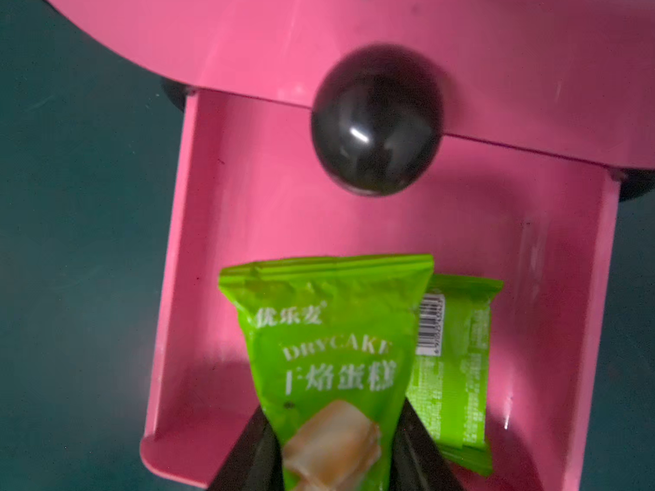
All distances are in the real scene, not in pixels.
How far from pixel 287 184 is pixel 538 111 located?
0.113 meters

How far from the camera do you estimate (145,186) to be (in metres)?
0.181

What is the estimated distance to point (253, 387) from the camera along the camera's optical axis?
0.157 metres

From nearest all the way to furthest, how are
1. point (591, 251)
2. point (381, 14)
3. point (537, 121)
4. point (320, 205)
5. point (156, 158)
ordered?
point (381, 14)
point (537, 121)
point (591, 251)
point (320, 205)
point (156, 158)

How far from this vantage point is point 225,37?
0.079m

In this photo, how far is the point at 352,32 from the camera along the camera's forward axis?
0.069m

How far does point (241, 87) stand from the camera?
0.100 m

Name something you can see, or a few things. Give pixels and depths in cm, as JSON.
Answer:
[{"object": "open pink drawer", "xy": [262, 203], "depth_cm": 16.1}, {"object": "green packet", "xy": [326, 348], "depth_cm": 6.8}]

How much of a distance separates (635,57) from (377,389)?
0.088 metres

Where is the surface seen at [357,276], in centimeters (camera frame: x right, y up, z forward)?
(0.8, -0.7, 7.3)

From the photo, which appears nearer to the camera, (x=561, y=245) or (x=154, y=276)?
(x=561, y=245)

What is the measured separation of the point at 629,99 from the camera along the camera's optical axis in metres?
0.072

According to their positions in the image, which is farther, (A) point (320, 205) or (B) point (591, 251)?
(A) point (320, 205)

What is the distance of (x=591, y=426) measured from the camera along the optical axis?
146 millimetres

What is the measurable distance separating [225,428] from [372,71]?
0.160 metres

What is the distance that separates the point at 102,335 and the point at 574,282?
0.816 feet

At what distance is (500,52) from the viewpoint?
6.5cm

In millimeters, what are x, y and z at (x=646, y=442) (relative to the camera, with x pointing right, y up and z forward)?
(155, -90, 144)
